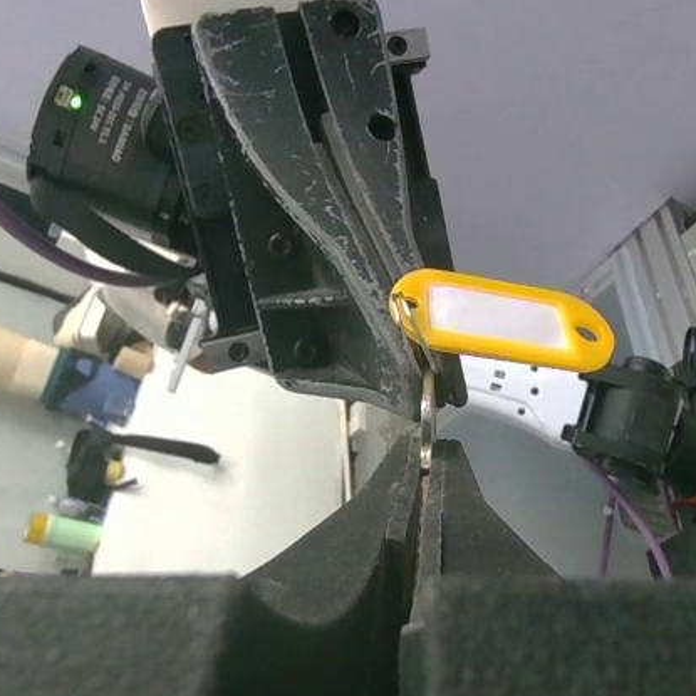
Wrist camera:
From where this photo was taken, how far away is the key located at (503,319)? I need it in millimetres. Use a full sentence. The z-distance from the camera to the key located at (503,319) is 151 millimetres.
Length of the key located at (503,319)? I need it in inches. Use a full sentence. The physical length of the key located at (503,319) comes to roughly 1.9 inches.
